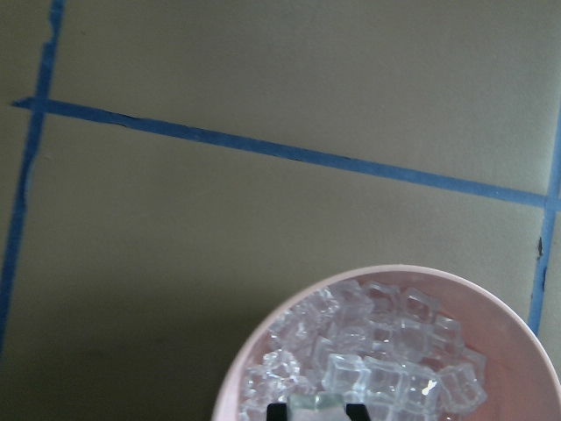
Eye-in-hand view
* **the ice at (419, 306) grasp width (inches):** 1
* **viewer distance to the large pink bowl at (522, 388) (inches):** 10
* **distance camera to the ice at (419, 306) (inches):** 11
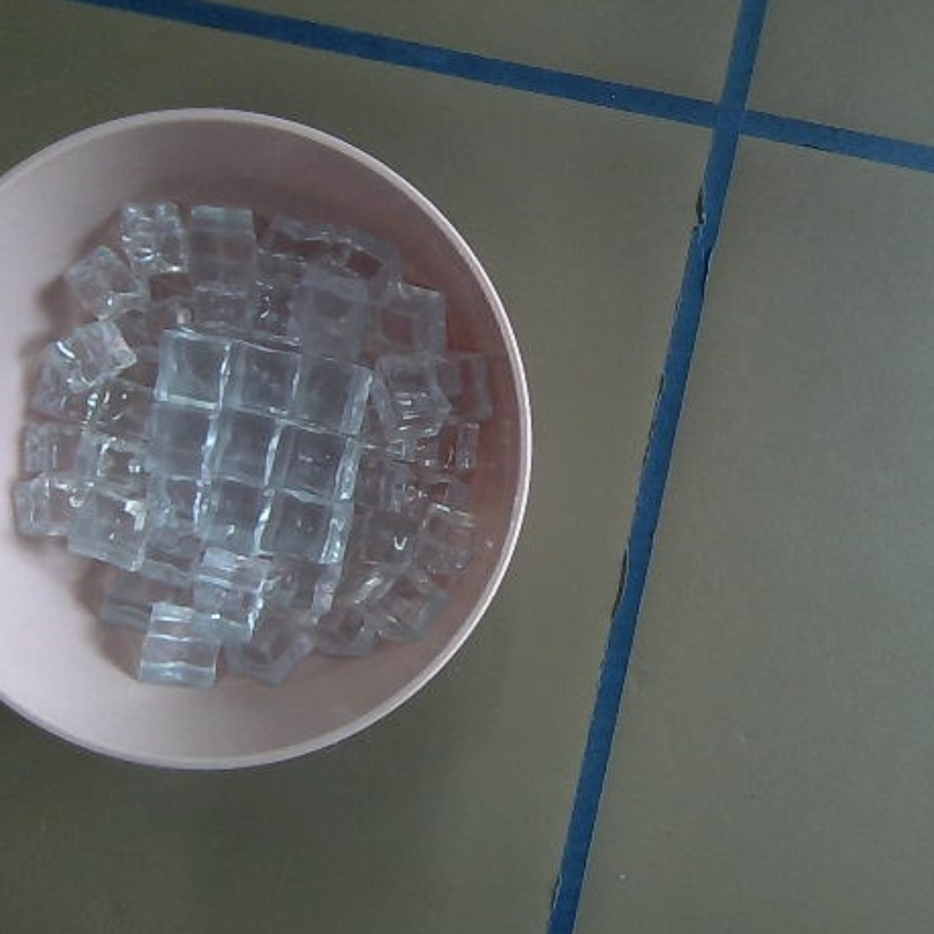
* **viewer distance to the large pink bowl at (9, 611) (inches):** 13
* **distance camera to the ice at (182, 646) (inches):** 13
